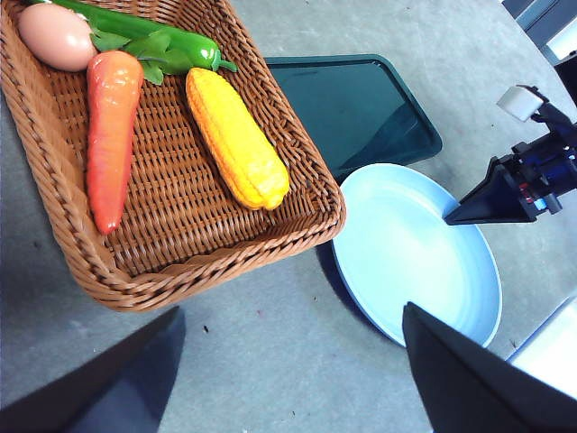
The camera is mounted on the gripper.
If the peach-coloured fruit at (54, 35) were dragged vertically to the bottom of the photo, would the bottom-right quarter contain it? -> No
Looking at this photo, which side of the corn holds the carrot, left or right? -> Left
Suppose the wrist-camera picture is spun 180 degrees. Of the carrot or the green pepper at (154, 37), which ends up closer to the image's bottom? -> The green pepper
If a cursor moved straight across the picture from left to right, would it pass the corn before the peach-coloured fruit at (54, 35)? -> No
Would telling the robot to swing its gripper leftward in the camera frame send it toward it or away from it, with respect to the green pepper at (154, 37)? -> Toward it
